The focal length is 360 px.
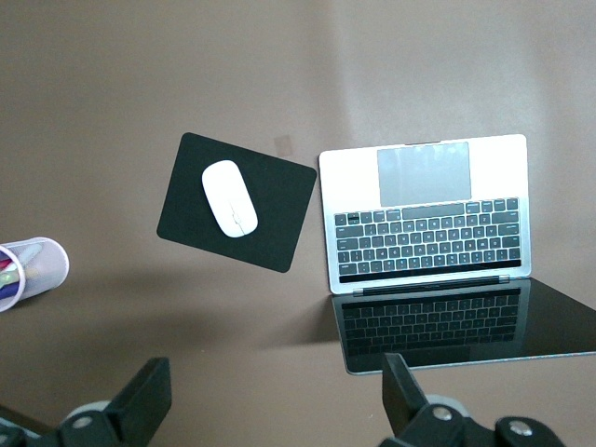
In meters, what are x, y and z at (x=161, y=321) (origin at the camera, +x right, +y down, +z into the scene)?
(-0.213, 0.144, 0.549)

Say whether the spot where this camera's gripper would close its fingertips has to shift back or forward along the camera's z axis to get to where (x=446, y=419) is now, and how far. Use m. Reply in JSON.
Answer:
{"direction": "back", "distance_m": 0.064}

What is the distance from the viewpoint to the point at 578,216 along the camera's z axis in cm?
53.3

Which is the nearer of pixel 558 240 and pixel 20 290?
pixel 20 290

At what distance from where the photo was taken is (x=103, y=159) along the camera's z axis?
53.1 centimetres

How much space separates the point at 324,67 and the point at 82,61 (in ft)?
1.16

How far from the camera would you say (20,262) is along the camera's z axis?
17.93 inches

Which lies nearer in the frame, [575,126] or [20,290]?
[20,290]

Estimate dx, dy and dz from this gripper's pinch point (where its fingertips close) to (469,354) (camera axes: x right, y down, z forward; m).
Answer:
(0.175, 0.062, 0.186)

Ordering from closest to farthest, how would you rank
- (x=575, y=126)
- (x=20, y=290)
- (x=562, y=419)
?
(x=20, y=290) < (x=575, y=126) < (x=562, y=419)

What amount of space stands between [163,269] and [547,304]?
1.709ft

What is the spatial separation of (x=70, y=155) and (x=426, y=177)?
1.724 ft

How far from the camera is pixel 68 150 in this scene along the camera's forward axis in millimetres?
530

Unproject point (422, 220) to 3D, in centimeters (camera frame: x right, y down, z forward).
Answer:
(17.8, -1.1, 52.9)

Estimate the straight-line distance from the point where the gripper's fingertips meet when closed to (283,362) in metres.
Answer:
0.41

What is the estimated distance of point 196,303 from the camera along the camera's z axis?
0.55 metres

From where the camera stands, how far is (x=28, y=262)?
0.48m

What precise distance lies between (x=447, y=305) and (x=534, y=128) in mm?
295

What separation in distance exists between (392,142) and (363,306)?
0.24 m

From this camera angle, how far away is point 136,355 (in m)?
0.55

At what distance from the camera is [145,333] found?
1.806ft

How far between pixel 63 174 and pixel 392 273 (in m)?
0.51

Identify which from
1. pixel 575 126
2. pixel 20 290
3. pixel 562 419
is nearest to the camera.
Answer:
pixel 20 290

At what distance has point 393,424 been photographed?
0.427ft

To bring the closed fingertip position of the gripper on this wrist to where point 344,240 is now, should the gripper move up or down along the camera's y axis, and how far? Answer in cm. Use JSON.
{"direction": "up", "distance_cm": 4.3}

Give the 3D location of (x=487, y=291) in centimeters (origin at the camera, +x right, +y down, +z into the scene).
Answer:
(26.0, 9.0, 49.9)
